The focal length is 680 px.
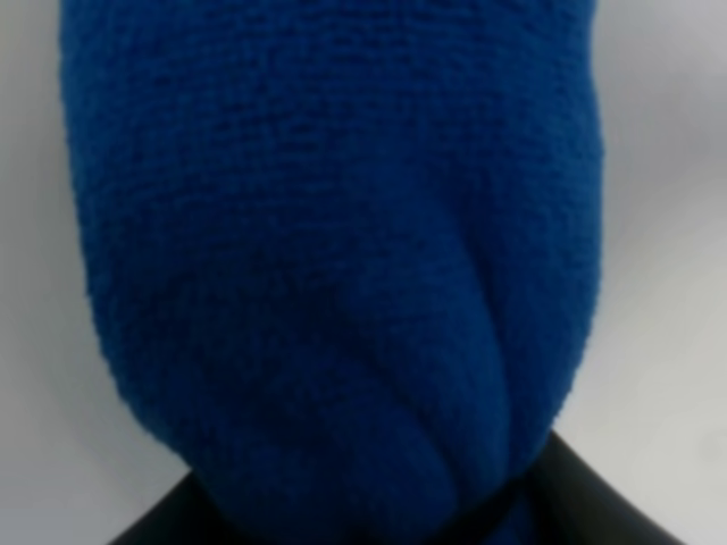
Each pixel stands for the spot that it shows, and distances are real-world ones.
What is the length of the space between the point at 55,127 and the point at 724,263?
0.15 metres

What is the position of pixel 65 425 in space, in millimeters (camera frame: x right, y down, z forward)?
(-67, 34, 157)

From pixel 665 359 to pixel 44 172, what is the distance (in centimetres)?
14.5

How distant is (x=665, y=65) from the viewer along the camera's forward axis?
150mm

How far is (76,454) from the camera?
0.16 metres

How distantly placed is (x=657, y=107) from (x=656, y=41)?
0.55 inches

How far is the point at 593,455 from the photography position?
16.3 centimetres

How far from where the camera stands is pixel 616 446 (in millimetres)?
163

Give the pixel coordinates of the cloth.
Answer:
(342, 227)

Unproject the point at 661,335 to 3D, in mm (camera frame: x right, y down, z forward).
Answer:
(69, 14, 159)

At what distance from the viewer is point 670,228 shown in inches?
6.11

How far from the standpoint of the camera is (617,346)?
159 millimetres

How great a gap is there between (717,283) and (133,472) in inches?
5.54

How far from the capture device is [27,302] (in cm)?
15.2

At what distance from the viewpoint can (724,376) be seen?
0.528 ft
